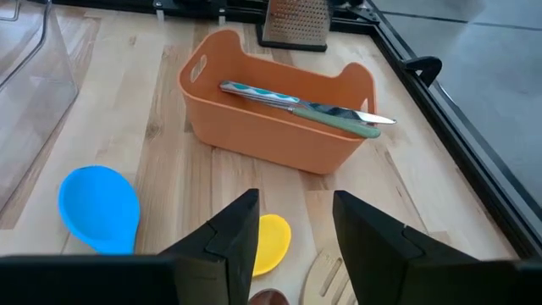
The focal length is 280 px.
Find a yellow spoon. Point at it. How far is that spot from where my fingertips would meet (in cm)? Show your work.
Where the fingertips would meet: at (298, 200), depth ≈ 10.9 cm
Yellow spoon: at (275, 232), depth ≈ 25.5 cm
Ahead = object depth − fingertip depth = 25.5 − 10.9 = 14.6 cm
Right of the fingertips ≈ -0.7 cm
Down from the fingertips ≈ 5.5 cm
Distance = √(ahead² + right² + down²) = √(14.6² + (-0.7)² + 5.5²) = 15.6 cm
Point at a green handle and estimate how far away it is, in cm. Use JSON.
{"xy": [367, 131], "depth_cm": 25.4}
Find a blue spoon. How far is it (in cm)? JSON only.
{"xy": [98, 202], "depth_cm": 23.7}
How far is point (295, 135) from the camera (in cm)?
26.4
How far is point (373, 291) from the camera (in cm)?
7.3
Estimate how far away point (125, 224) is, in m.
0.230
